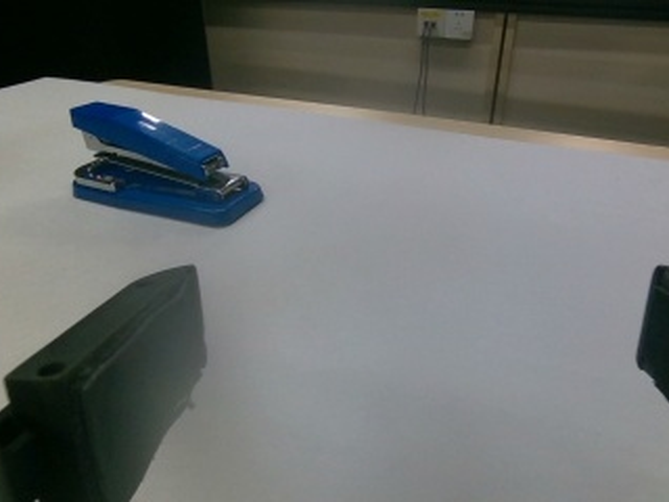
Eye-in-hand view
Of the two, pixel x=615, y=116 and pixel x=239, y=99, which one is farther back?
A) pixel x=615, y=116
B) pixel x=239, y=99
A)
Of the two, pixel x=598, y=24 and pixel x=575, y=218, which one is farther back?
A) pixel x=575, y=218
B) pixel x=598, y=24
B)
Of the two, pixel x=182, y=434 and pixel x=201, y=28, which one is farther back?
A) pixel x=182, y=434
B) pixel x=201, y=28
B)
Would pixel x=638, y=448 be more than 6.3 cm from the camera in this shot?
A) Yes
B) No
A)
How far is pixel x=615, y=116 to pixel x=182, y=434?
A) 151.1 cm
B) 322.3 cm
A)
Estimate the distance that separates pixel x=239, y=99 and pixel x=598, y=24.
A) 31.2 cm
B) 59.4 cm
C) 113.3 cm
C)
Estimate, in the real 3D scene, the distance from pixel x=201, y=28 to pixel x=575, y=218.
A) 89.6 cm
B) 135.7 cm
B)
